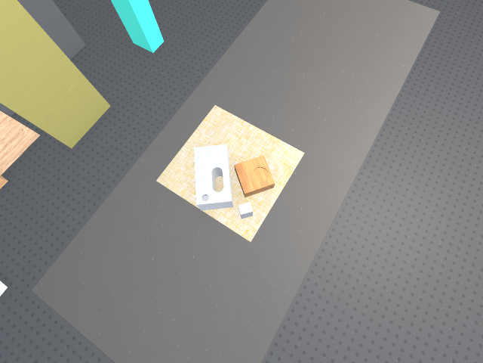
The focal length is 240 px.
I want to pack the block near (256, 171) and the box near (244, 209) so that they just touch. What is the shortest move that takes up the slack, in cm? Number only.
3.0
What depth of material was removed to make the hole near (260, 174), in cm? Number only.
0.4
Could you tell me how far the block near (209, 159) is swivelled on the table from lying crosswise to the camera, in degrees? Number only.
84
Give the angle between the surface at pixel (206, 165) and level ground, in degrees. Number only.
0
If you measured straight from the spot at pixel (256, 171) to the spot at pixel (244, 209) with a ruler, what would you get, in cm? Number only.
11.9
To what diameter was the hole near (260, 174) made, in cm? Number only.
4.3
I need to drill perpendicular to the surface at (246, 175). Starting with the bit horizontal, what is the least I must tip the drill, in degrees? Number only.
90
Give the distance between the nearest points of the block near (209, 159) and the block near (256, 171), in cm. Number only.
1.4
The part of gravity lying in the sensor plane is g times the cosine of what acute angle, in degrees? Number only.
71
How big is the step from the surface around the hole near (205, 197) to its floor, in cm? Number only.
0.8
